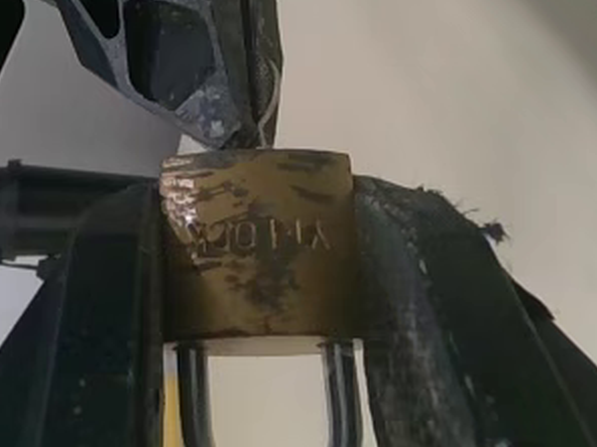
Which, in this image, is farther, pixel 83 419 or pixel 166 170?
pixel 166 170

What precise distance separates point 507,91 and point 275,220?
19.3 cm

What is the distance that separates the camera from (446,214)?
0.087 metres

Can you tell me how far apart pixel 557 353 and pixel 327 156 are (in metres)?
0.039

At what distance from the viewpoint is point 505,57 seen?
26.8 centimetres

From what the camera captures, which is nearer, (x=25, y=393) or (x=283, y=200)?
(x=25, y=393)

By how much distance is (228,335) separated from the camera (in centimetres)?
8.8

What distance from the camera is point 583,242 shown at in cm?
23.5

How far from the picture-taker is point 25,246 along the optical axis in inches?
24.11

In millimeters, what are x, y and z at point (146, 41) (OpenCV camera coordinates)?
(-22, -26, 113)

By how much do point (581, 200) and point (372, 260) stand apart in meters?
0.160

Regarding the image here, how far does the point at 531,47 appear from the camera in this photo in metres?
0.253

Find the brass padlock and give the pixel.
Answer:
(259, 246)

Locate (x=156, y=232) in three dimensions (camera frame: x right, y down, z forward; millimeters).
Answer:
(-16, 1, 89)

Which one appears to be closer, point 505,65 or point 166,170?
point 166,170

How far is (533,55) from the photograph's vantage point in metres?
0.252

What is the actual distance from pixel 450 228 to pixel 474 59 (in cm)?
21.4

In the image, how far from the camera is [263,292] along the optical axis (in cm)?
8.9
